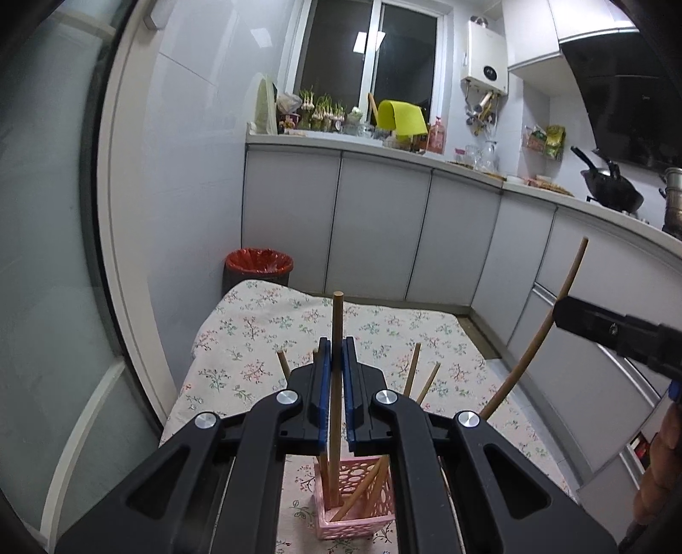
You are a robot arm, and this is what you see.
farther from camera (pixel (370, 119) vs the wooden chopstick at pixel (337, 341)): Pixel (370, 119).
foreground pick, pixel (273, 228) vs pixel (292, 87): Pixel (273, 228).
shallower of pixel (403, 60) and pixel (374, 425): Pixel (374, 425).
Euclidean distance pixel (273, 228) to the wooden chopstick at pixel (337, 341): 105.5 centimetres.
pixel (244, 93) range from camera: 75.9 centimetres.
